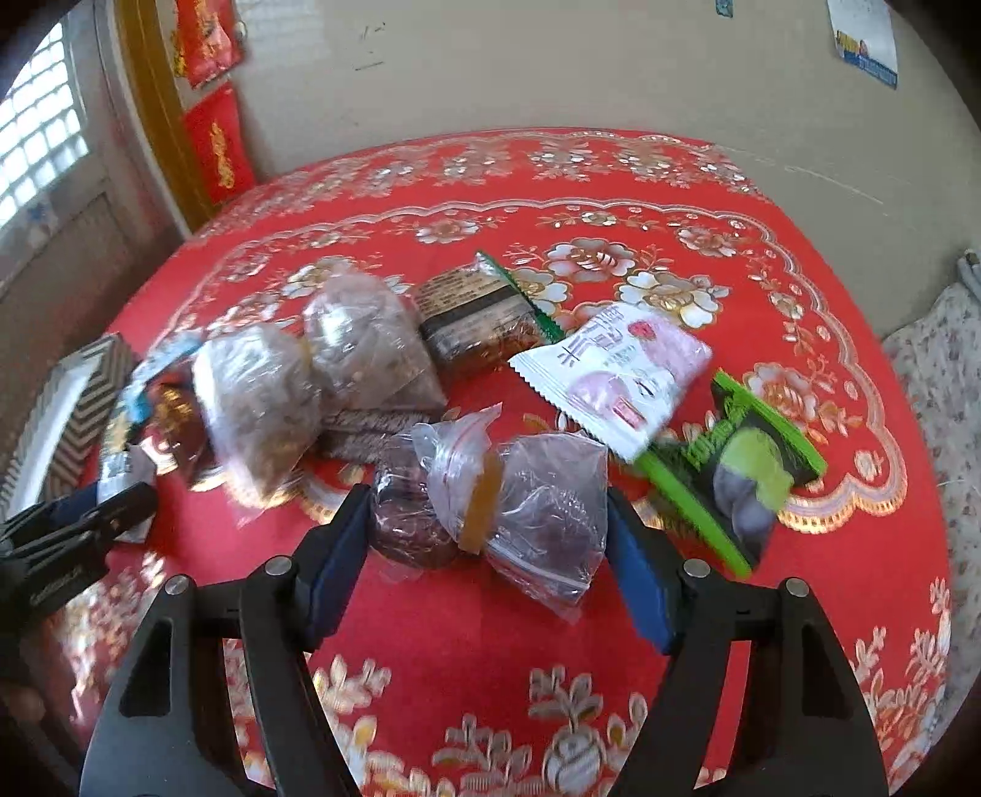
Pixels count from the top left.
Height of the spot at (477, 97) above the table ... 6cm
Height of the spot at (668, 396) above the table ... 2cm
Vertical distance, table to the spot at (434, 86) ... 9cm
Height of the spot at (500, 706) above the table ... 0cm
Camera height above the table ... 13cm
